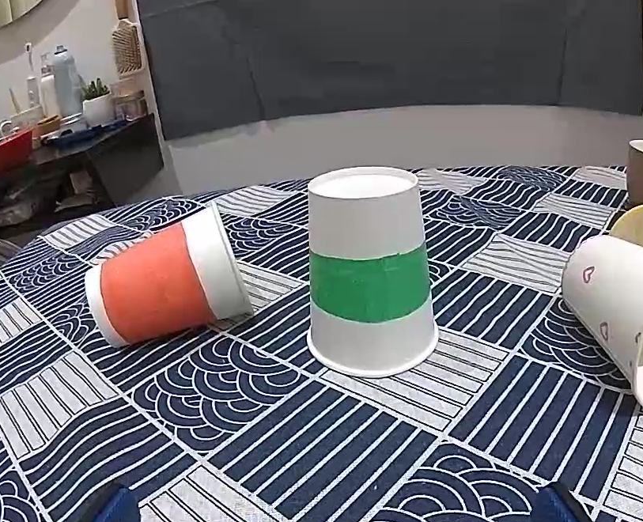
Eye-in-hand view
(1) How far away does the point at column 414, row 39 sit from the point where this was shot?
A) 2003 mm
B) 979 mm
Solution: B
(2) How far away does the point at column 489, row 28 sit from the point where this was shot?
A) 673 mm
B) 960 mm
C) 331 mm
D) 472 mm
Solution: B
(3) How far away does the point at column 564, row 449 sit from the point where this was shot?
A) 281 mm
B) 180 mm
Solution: B
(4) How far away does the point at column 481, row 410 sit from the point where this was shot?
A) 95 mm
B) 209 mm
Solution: B
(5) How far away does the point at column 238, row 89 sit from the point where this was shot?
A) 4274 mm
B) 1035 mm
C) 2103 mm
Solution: B
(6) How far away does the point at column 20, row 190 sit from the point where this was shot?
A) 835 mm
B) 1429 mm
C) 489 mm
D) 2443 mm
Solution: A
